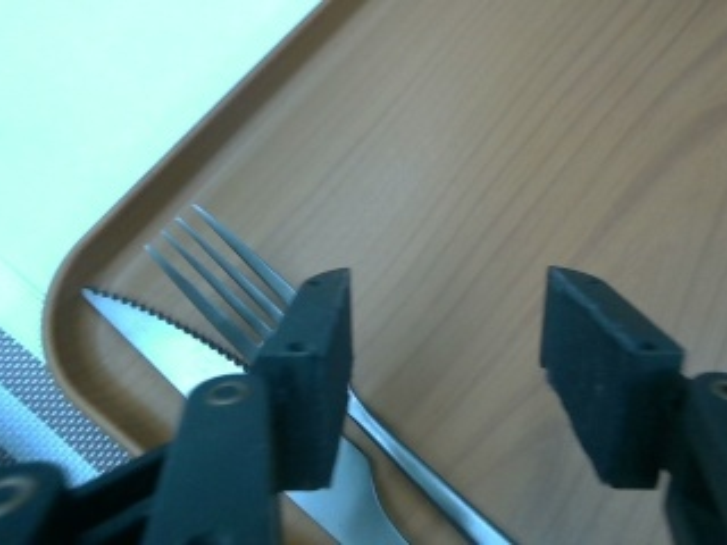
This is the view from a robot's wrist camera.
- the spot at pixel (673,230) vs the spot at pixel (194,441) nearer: The spot at pixel (194,441).
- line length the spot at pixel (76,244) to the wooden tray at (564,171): 15.5cm.
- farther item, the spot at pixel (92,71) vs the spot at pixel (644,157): The spot at pixel (92,71).
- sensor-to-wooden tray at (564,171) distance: 16.3cm.
